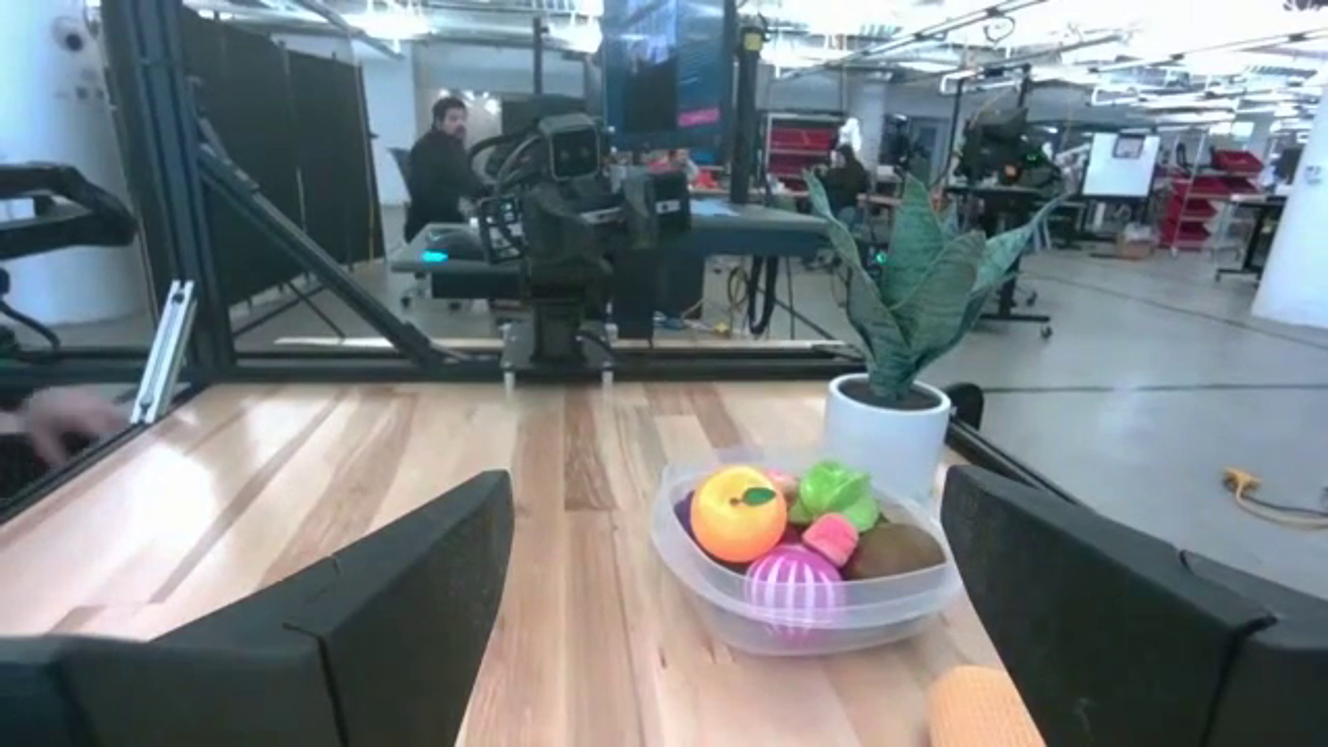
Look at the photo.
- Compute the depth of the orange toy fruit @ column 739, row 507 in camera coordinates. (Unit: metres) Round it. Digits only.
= 0.35
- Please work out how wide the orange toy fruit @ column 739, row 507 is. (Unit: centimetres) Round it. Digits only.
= 5
